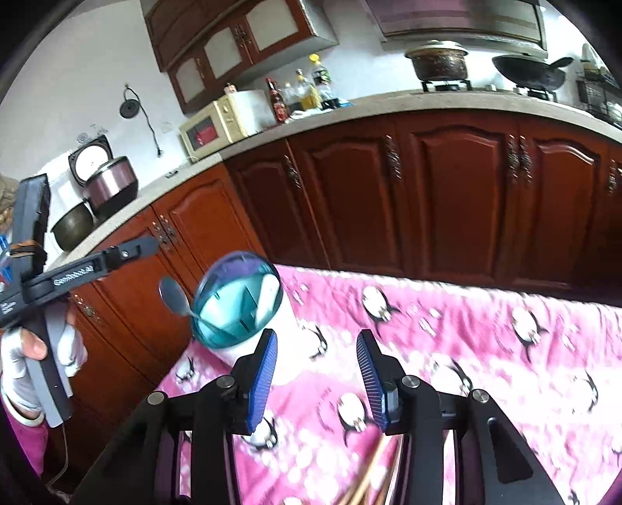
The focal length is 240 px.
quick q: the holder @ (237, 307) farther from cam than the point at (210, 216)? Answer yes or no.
no
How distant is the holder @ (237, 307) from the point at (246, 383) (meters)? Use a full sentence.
Measured in 3D, the distance from the point at (246, 383) to the holder @ (237, 307) is 0.241m.
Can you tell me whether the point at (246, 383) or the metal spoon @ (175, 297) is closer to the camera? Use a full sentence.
Comparing the point at (246, 383) and the metal spoon @ (175, 297), the smaller distance from the camera belongs to the point at (246, 383).
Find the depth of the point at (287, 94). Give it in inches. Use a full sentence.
Relative to the camera, the point at (287, 94) sits at a depth of 37.0in.
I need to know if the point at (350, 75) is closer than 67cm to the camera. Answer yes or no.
no
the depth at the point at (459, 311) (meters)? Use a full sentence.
Looking through the camera, the point at (459, 311) is about 0.235m away.
